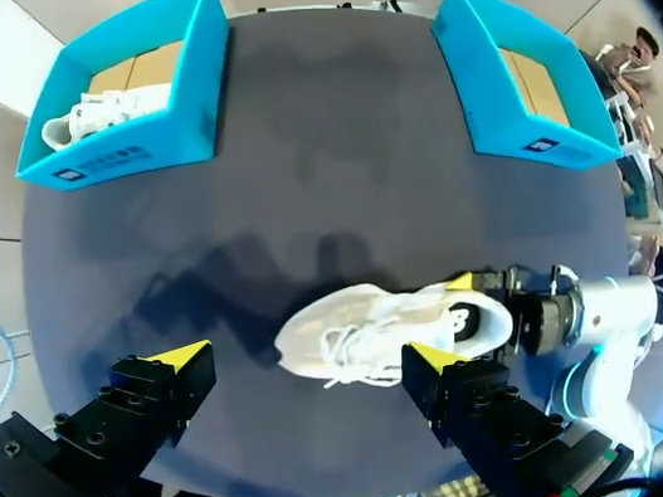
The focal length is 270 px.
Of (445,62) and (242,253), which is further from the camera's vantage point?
(445,62)

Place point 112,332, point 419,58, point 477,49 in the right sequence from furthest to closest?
point 419,58 → point 112,332 → point 477,49

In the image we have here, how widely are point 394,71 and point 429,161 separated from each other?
0.566 feet

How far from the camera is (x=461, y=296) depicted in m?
0.277

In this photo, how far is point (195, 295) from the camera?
0.338 metres

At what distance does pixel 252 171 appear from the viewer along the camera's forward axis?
349mm

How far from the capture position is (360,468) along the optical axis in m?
0.343

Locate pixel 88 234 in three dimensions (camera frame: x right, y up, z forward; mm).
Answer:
(-430, 23, 326)

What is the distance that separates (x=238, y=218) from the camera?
346 millimetres

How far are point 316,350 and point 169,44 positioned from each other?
609 millimetres

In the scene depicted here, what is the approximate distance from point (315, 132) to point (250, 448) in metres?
0.509

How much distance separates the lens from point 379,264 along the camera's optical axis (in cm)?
35.6

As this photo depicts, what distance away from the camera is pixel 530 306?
0.839ft

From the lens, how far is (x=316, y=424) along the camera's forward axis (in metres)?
0.342

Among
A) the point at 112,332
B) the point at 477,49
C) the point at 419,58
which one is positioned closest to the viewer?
the point at 477,49

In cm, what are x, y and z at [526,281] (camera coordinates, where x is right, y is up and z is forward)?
(34.2, -5.7, 37.1)

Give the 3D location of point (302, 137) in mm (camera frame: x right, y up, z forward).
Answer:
(-39, 158, 355)

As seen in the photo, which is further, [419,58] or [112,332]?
[419,58]

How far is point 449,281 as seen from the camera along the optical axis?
1.187 feet

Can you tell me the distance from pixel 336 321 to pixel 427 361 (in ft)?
0.676

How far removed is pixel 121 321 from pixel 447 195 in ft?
1.826

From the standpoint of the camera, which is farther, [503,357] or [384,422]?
[384,422]

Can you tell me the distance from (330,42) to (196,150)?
299mm
